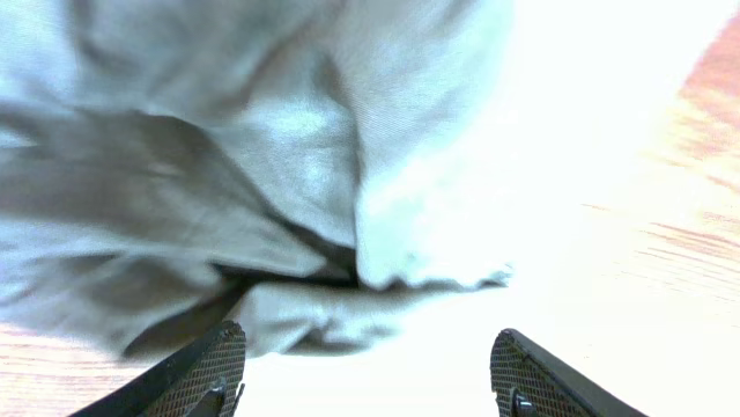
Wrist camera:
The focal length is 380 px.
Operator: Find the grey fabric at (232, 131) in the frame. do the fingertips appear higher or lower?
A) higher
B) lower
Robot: B) lower
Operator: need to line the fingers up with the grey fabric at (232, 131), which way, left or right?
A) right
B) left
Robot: B) left
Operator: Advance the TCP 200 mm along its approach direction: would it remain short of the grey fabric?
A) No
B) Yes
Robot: A) No
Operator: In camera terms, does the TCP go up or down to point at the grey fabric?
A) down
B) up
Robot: B) up
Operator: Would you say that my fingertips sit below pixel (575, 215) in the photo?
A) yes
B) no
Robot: A) yes
